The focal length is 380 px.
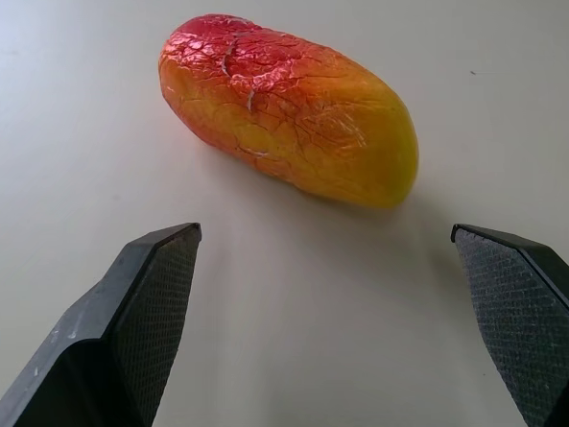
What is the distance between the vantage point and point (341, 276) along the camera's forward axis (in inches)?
4.79

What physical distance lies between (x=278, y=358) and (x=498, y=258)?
63 mm

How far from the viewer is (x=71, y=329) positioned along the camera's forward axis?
5.9 cm

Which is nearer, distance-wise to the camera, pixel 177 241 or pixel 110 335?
pixel 110 335

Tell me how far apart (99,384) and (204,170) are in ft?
0.319

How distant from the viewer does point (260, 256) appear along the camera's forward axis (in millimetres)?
127

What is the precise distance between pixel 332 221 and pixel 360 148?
0.112ft

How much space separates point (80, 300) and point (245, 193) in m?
0.083

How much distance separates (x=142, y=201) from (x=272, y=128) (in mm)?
58

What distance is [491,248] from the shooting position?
8.3cm

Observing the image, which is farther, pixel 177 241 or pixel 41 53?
pixel 41 53

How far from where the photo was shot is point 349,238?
13.1 centimetres

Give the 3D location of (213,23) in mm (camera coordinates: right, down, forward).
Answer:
(-27, -71, 141)

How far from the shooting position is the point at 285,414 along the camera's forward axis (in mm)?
98

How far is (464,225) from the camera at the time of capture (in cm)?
10.3

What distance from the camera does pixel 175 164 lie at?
0.149 metres

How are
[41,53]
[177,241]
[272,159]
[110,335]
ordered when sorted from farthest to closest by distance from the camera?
[41,53]
[272,159]
[177,241]
[110,335]

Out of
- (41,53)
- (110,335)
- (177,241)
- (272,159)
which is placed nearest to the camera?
(110,335)

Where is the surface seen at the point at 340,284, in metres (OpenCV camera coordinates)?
(0.018, 0.023, 0.120)

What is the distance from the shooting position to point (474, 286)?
91 mm

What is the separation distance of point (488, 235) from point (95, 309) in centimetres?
8.2

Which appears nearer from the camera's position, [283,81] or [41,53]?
[283,81]

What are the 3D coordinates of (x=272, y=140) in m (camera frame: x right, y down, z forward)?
(-0.004, -0.023, 0.121)
